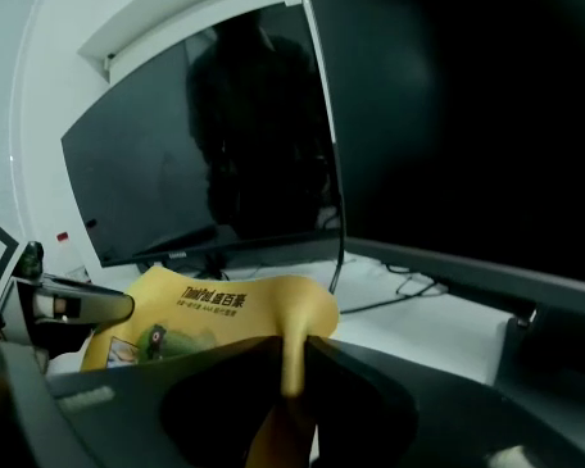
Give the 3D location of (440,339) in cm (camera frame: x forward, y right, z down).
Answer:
(17.1, 17.1, 11.9)

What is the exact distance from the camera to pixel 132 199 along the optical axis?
31.3 cm

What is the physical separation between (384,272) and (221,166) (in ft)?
1.108

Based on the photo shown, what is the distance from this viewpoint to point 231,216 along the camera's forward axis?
301 mm

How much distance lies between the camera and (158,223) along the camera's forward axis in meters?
0.324

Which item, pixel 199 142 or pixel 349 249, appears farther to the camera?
pixel 199 142

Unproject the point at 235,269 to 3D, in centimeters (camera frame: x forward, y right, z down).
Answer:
(45.7, -14.0, 8.7)

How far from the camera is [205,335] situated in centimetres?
14.4

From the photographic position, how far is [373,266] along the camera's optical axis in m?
0.373

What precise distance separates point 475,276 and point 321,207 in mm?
208

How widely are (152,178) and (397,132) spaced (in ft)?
1.195

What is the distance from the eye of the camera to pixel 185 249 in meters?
0.334

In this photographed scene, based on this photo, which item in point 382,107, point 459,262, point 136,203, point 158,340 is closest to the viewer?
point 459,262

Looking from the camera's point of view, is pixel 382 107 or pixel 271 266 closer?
pixel 382 107

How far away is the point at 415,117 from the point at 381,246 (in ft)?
0.326

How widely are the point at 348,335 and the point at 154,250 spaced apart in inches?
15.22

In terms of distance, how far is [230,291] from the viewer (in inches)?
6.17

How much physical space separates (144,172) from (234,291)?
0.299 metres

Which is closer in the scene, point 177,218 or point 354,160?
point 354,160

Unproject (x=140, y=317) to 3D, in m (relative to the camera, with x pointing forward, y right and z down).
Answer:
(0.169, -0.166, 0.088)

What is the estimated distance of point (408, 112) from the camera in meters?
0.108

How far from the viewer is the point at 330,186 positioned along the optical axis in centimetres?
26.5

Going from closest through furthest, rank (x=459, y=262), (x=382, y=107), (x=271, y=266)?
1. (x=459, y=262)
2. (x=382, y=107)
3. (x=271, y=266)
